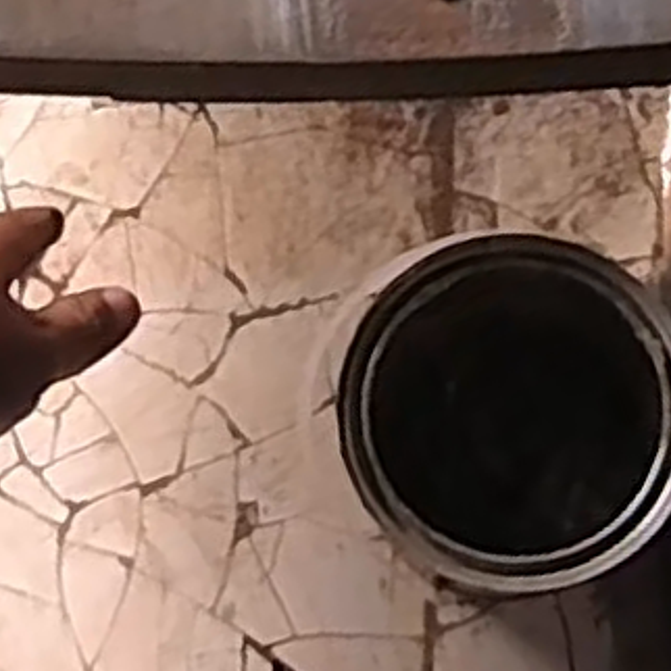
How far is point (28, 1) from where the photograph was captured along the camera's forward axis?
1.521 feet

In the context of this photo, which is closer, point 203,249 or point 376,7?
point 376,7

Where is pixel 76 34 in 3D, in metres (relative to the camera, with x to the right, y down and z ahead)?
(-0.091, -0.106, 0.465)

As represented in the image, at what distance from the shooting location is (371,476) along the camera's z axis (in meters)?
0.55

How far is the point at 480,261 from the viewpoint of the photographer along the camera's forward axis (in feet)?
1.84

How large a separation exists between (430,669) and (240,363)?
0.19 m

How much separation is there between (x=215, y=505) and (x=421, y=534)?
19.2cm

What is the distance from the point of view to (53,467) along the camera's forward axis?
72.1cm

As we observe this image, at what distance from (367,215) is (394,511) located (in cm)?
23.4

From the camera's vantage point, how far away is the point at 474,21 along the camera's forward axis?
18.74 inches

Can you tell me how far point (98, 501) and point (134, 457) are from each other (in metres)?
0.03

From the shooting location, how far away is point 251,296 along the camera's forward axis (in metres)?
0.73

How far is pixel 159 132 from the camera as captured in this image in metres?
0.75

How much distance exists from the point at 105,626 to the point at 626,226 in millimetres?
354

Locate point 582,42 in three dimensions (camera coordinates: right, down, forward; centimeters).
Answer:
(9.1, -10.8, 47.3)

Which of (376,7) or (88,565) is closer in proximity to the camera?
(376,7)

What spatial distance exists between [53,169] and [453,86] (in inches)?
13.14

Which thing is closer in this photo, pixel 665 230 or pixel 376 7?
pixel 376 7

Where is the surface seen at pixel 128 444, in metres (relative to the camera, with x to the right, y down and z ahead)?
(-0.112, 0.059, 0.717)

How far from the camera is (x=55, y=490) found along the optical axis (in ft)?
2.35

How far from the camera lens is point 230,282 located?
2.394 feet
